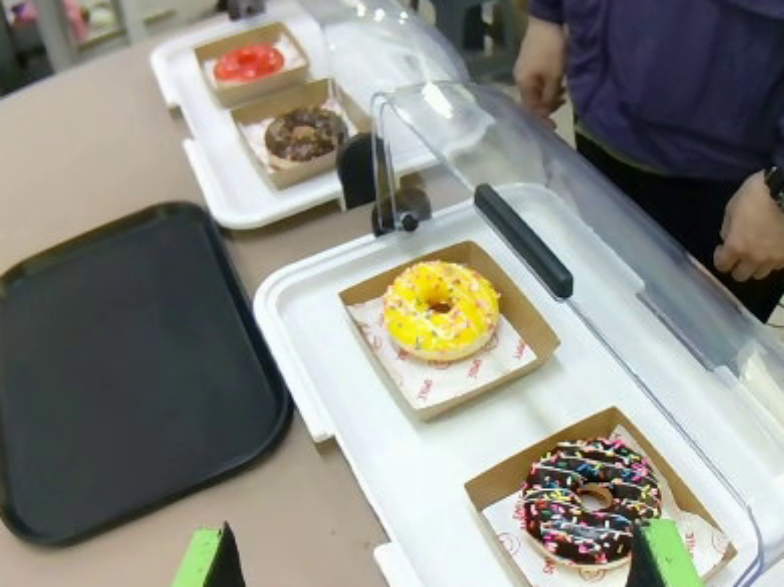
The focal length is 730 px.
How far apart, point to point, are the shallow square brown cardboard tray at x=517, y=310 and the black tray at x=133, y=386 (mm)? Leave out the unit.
333
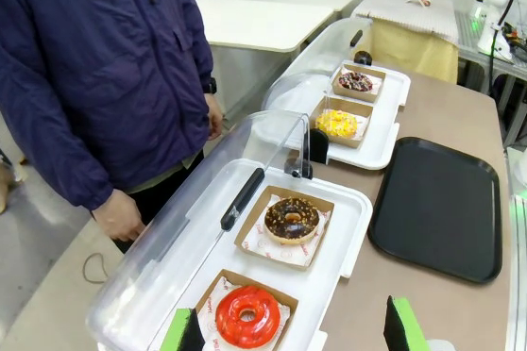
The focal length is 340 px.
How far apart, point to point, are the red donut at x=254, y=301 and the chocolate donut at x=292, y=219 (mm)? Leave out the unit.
169
